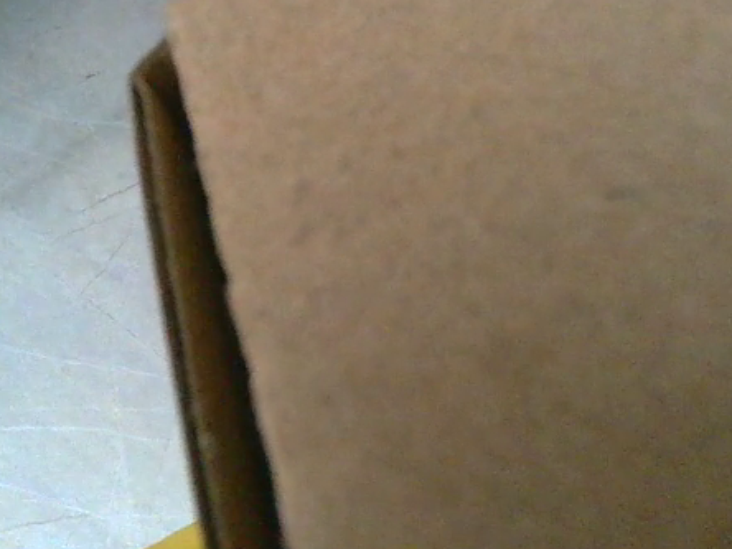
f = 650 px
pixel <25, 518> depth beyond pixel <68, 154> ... 2.9 centimetres
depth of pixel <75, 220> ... 14.3 centimetres
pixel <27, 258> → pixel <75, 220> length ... 1.5 centimetres
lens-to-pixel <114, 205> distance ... 14.3 centimetres
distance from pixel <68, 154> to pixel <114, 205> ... 1.5 centimetres
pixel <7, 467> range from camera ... 16.2 centimetres
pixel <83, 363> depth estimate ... 15.5 centimetres
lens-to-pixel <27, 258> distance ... 14.5 centimetres
